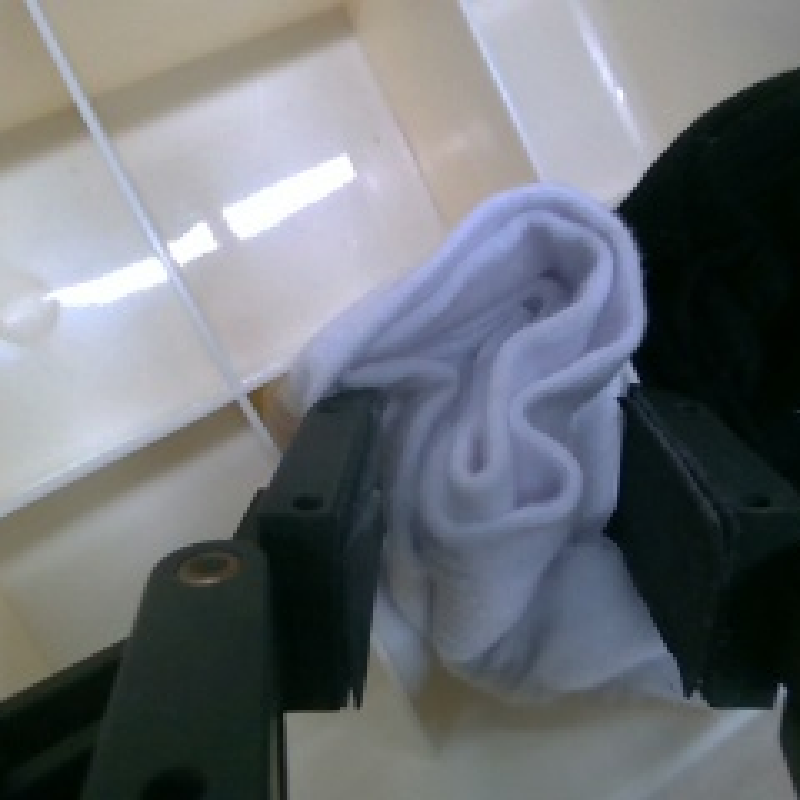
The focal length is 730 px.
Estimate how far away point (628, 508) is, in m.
0.09
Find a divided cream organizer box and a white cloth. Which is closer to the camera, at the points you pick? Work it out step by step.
Divided cream organizer box: pixel (71, 195), depth ≈ 13.7 cm
White cloth: pixel (535, 275), depth ≈ 10.3 cm
Comparison: 10.3 < 13.7
Closer to the camera: white cloth
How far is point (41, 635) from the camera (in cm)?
13.9
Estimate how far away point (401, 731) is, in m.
0.12
